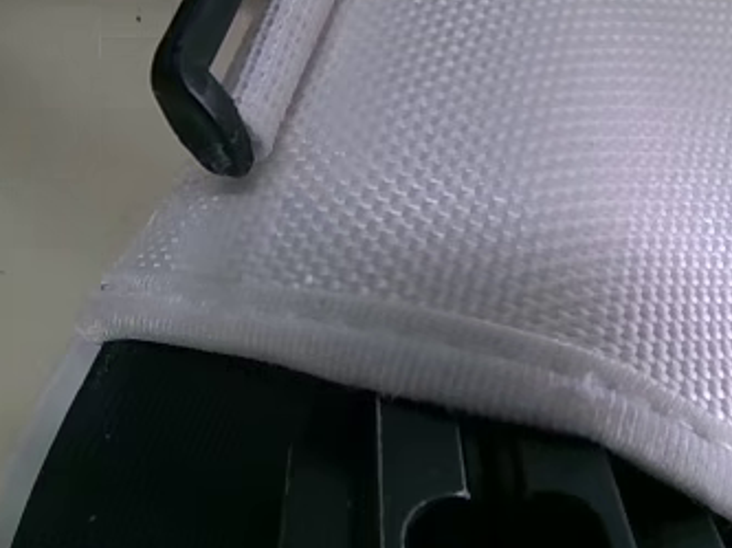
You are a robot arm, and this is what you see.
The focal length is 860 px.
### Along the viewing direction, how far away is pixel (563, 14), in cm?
Roughly 8.0 cm.

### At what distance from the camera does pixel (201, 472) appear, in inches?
That's 2.9 in.

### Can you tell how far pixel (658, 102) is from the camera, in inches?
Roughly 3.1 in from the viewpoint.

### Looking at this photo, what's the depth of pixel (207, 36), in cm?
The depth is 7.0 cm.

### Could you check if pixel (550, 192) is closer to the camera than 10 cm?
Yep

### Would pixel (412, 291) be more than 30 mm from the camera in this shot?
Yep

